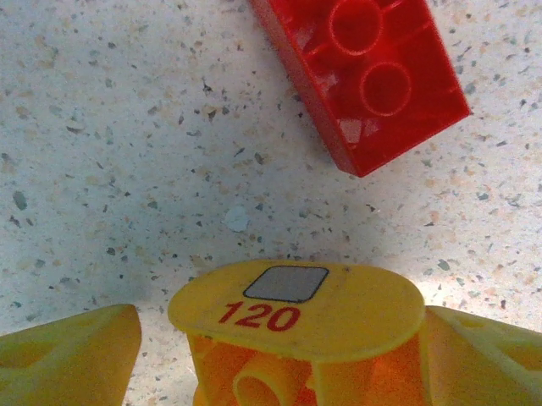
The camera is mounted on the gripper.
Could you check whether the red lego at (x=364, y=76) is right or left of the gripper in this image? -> right
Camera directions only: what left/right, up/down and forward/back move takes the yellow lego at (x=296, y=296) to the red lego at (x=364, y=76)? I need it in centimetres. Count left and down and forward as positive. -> (-1.6, -5.2, -0.1)
